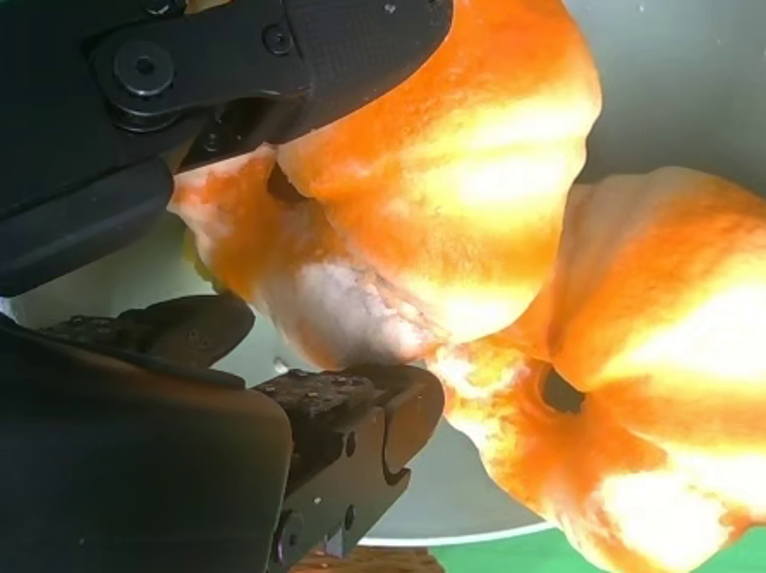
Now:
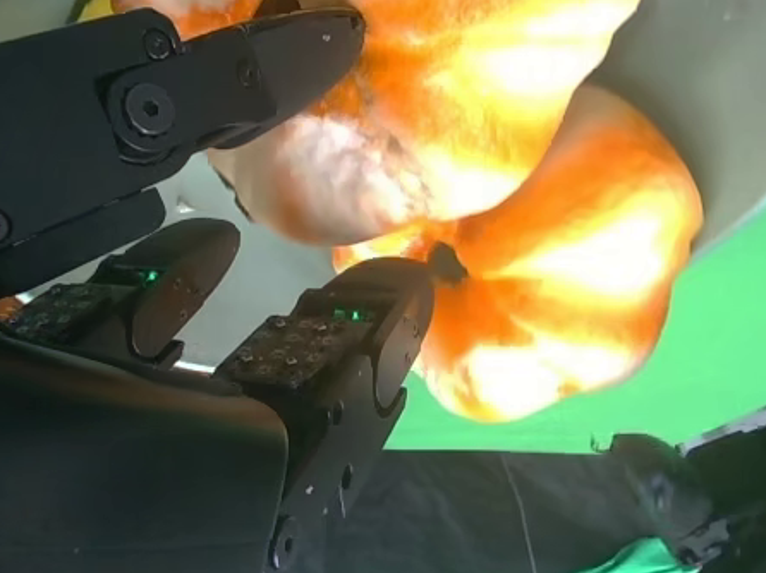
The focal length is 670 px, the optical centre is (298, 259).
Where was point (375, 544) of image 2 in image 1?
out of view
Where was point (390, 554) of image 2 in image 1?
out of view
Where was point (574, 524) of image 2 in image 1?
out of view
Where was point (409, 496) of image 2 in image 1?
out of view
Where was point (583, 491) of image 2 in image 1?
out of view
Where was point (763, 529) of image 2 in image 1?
out of view
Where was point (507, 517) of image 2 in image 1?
out of view
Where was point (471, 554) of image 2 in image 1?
out of view
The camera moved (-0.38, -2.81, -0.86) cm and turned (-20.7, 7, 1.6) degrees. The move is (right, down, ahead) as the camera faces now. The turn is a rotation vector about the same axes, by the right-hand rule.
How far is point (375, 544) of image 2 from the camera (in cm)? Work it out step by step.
Match in image 1: out of view, so can't triangulate
Estimated depth ≈ 91.6 cm
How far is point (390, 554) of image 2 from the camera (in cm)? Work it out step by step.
Match in image 1: out of view, so can't triangulate
Estimated depth ≈ 91.7 cm
